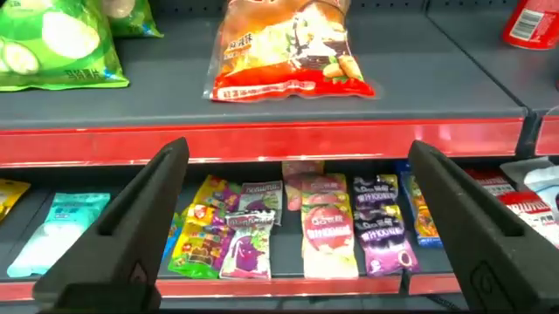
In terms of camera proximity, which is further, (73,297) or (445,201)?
(445,201)

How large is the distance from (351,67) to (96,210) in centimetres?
63.2

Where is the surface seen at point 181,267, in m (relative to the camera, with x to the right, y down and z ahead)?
(-0.196, 0.211, 0.582)

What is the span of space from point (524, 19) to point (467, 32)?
0.066 m

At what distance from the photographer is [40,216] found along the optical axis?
651 mm

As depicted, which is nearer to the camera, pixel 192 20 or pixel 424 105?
pixel 424 105

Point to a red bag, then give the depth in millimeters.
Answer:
[293,51], 297 millimeters

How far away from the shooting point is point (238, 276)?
1.897 ft

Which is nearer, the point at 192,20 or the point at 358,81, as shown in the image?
the point at 358,81

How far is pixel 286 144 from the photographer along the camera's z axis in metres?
0.293

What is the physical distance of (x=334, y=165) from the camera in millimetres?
760

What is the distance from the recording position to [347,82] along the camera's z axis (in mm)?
309

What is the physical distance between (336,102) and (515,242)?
0.244 meters

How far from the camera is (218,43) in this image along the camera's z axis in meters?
0.330

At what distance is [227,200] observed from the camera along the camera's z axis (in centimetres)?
70.0

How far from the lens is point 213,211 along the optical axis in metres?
0.670

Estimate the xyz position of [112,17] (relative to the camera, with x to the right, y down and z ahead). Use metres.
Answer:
(-0.235, -0.207, 0.405)
